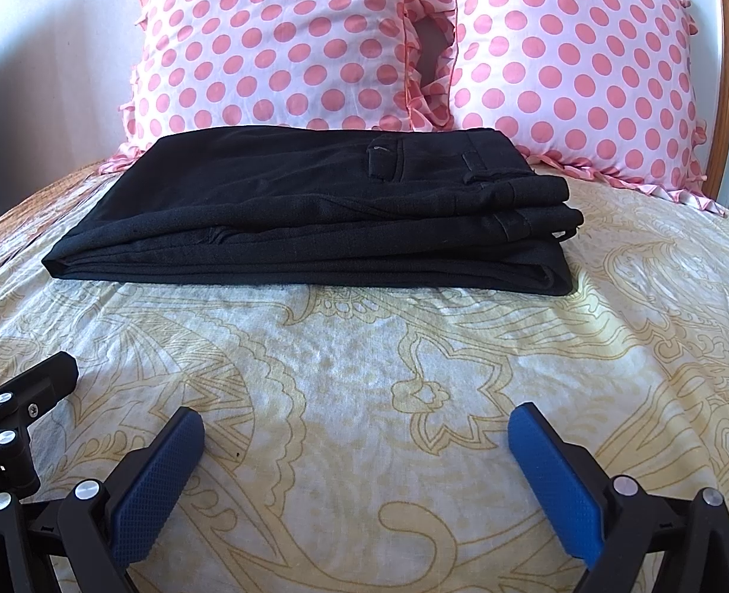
camera to the surface at [563, 479] distance pls
=> Approximately 0.072 m.
How far off is the surface at [232, 411] from whoever took this picture?
=> Approximately 0.116 m.
I want the one farther from the camera, the surface at [539, 119] or the surface at [85, 68].
=> The surface at [85, 68].
